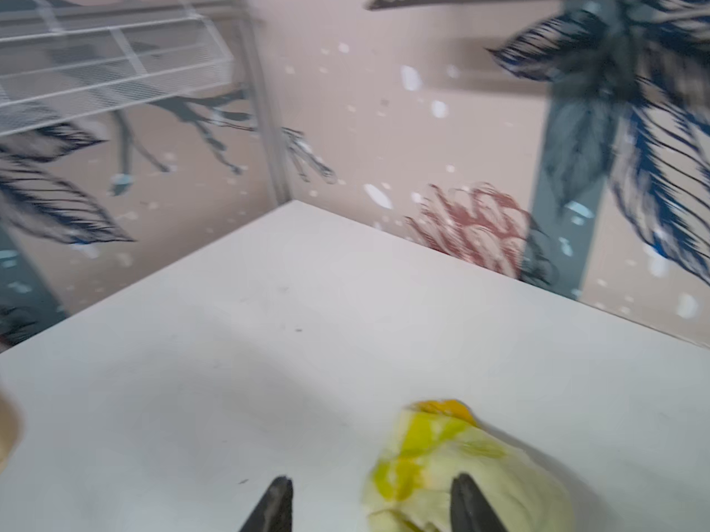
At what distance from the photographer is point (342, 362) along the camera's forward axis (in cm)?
45.9

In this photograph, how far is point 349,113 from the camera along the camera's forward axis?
675mm

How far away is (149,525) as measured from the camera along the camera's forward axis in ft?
1.103

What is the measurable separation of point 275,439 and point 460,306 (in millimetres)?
286

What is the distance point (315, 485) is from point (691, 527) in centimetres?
30.6

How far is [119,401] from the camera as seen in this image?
0.455 metres

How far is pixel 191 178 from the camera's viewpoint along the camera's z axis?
75.1 centimetres

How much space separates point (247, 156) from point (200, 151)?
10.2 centimetres

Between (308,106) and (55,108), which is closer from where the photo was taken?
(55,108)

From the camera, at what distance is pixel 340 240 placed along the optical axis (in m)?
0.693

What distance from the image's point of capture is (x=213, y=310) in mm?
573

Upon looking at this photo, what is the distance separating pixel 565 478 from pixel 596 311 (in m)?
0.232

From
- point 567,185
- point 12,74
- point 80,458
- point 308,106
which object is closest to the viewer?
point 80,458

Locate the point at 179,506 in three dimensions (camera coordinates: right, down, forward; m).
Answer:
(-0.161, 0.206, 0.346)

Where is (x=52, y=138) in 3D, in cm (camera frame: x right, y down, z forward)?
(-45.0, -17.7, 58.9)

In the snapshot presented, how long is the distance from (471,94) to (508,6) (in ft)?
0.325

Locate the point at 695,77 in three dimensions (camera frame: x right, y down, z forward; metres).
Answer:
(0.331, -0.171, 0.355)

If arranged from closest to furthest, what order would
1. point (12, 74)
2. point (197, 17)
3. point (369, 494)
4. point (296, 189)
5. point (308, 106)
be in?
point (369, 494) → point (12, 74) → point (197, 17) → point (308, 106) → point (296, 189)

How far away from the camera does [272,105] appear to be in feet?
2.618

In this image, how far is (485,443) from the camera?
0.294m

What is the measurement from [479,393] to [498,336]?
0.290ft

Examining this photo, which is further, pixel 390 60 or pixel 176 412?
pixel 390 60
